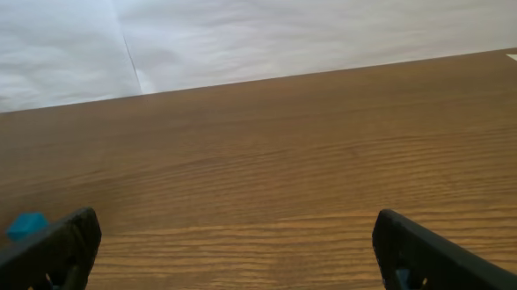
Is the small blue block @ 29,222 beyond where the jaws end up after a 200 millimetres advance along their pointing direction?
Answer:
no
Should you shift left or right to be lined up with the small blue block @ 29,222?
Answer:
Going by the photo, left.
